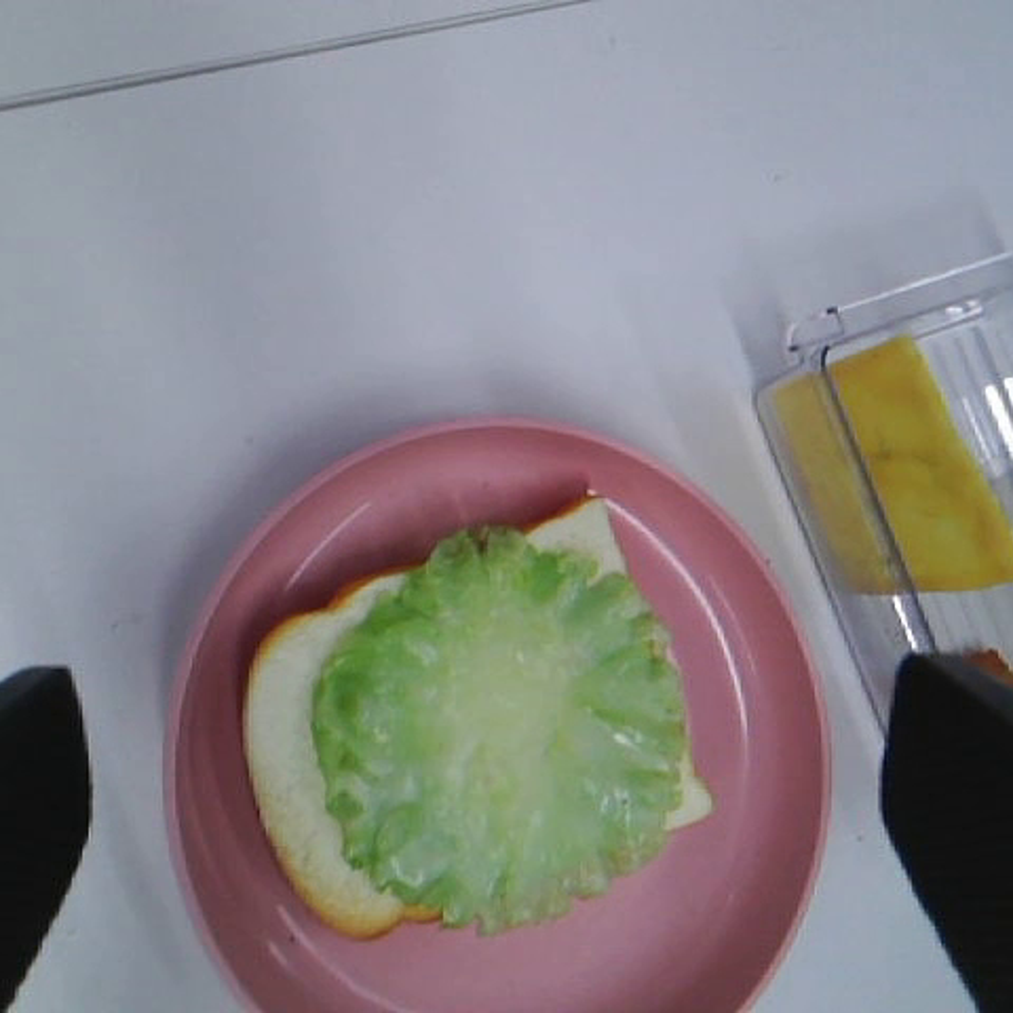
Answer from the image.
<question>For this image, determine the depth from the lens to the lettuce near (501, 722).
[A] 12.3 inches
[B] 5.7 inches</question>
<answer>[A] 12.3 inches</answer>
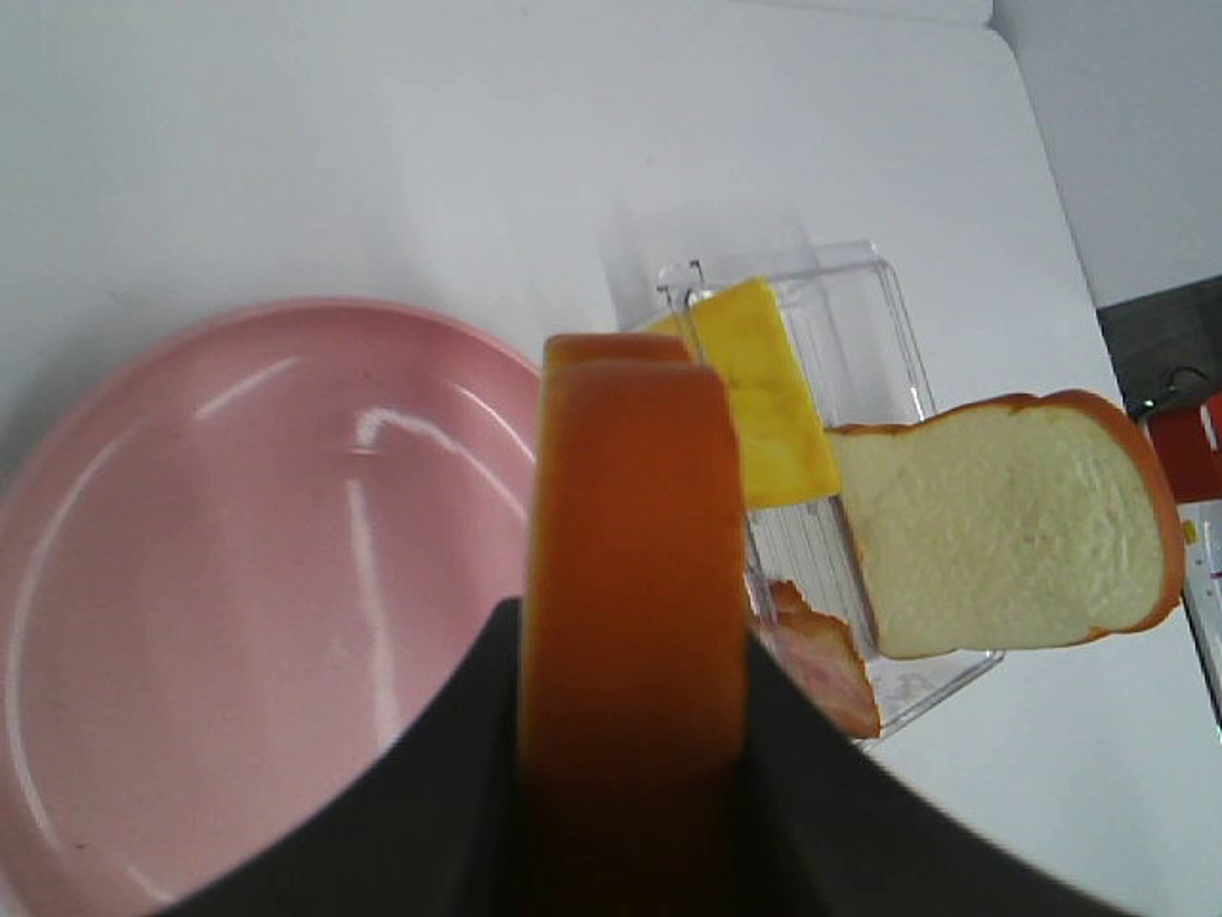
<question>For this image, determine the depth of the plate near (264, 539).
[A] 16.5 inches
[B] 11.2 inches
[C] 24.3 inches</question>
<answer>[B] 11.2 inches</answer>
